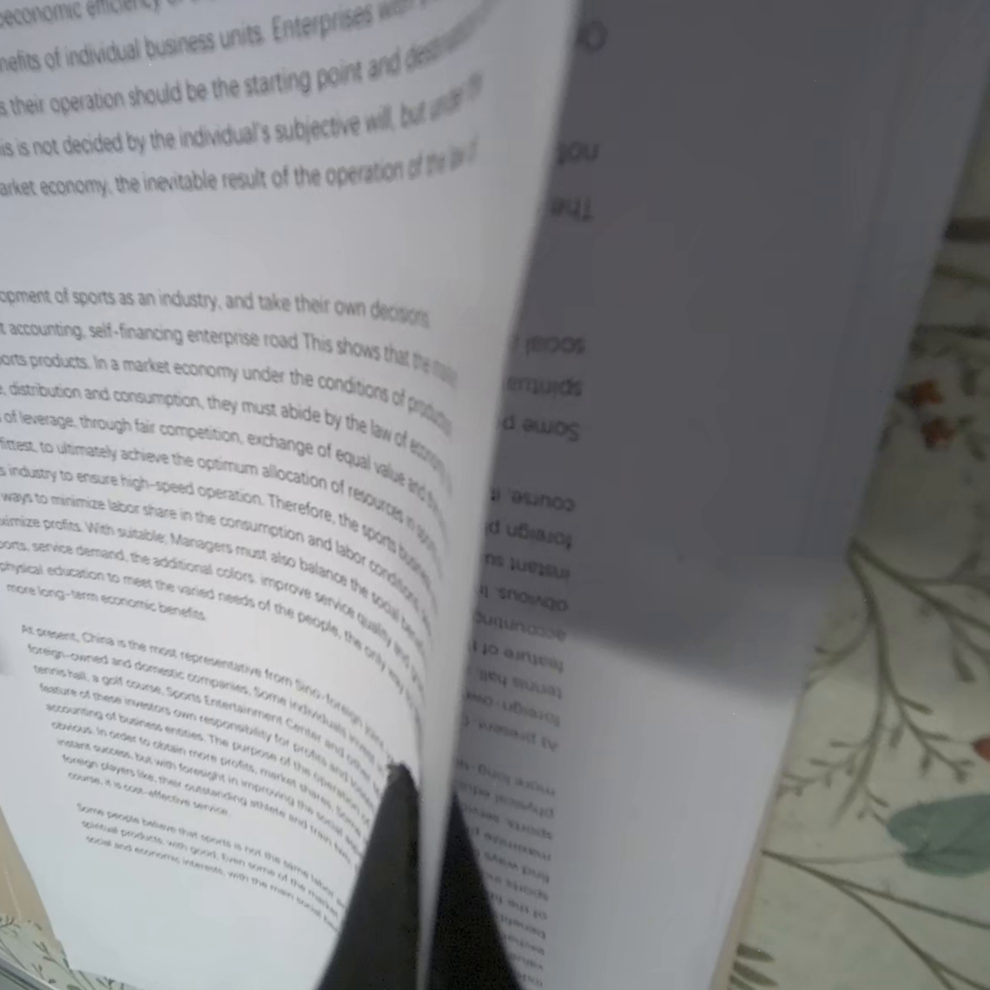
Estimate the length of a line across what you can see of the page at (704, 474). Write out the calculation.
True span ≈ 5.6 cm
Opposite edges: (502, 417), (852, 517)
Span in the image = sqrt((852 - 502)^2 + (517 - 417)^2) = 364 px
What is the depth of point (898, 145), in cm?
7.3
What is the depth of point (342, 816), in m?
0.153
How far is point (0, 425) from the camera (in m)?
0.135
